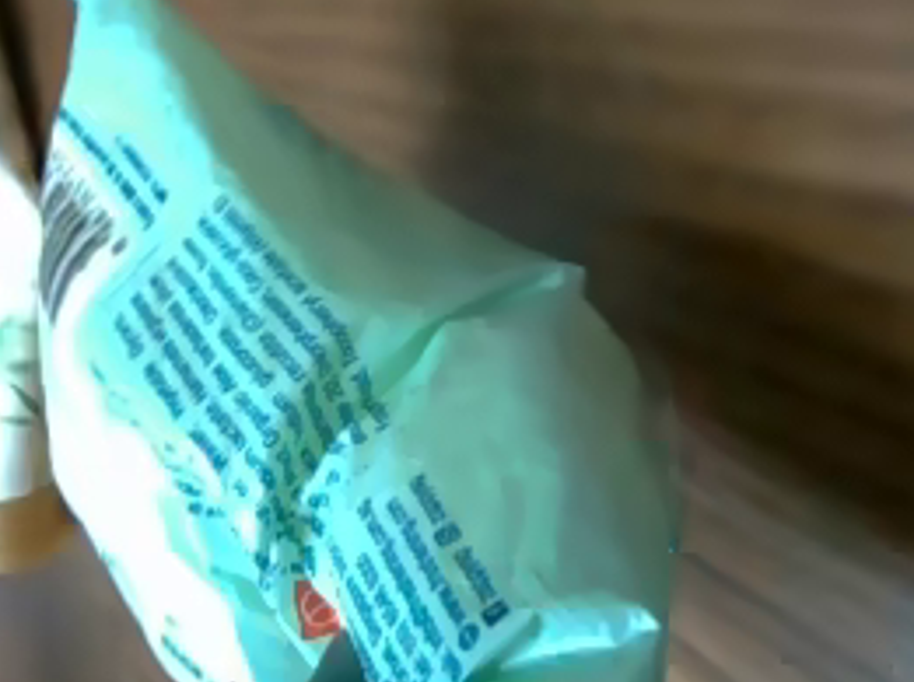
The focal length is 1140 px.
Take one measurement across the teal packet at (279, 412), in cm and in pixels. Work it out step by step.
Actual span ≈ 4.9 cm
Edges: (91, 537), (527, 250)
Span in the image = √((527 − 91)² + (537 − 250)²) = 522 px
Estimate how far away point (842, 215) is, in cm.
11.9
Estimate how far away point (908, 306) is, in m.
0.115
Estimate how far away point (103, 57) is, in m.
0.115
